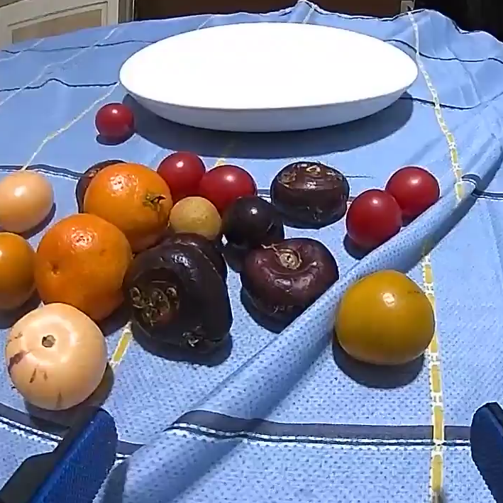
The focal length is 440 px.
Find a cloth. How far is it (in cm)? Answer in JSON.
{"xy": [293, 349], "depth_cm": 16.0}
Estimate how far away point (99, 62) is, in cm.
45.2
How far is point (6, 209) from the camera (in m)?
0.212
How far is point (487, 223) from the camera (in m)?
0.240
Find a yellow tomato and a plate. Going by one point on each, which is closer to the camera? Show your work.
Yellow tomato: at (385, 317), depth ≈ 15.5 cm
Plate: at (268, 76), depth ≈ 38.2 cm
Compare the depths: 15.5 < 38.2
Closer: yellow tomato
